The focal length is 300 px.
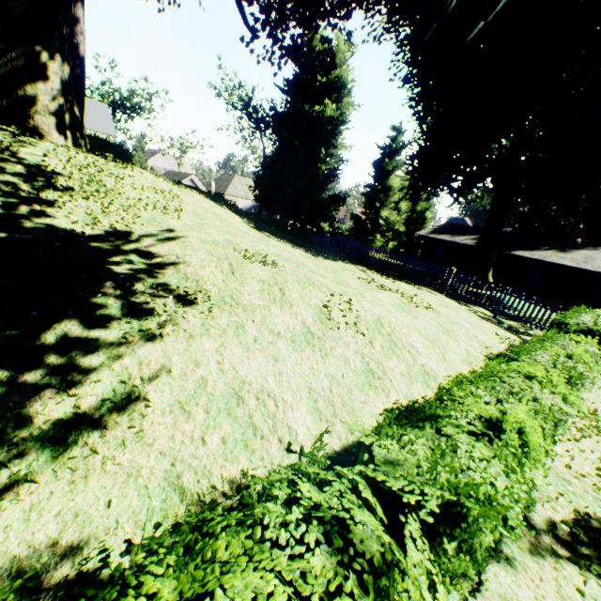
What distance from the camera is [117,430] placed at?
149 inches

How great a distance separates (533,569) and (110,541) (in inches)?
186

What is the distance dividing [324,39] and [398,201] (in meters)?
28.5

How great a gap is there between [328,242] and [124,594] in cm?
2387

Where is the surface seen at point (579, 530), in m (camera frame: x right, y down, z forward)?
(3.87, 3.18, 4.16)

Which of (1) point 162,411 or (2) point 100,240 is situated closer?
(1) point 162,411

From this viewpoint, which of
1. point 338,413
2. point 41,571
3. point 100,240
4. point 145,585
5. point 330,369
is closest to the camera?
point 145,585

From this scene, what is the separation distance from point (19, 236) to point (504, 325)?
17675mm

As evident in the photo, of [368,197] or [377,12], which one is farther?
[368,197]

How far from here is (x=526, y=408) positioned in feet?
10.4

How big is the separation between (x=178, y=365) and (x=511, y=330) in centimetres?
1522

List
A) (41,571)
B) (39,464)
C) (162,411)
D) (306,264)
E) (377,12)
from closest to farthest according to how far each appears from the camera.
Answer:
(41,571), (39,464), (162,411), (306,264), (377,12)

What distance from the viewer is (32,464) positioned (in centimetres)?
327

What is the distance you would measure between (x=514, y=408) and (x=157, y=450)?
4.33 meters

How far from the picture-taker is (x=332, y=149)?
38312 millimetres

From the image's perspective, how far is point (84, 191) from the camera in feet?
26.9

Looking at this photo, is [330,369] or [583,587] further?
[330,369]

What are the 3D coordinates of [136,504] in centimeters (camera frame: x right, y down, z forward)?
(-176, 220, 324)

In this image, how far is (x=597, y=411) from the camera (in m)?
7.93

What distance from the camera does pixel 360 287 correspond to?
30.5 ft

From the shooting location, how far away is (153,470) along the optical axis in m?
3.55

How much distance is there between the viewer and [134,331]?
4914 mm

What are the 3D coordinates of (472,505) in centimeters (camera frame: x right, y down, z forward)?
(119, 141, 207)
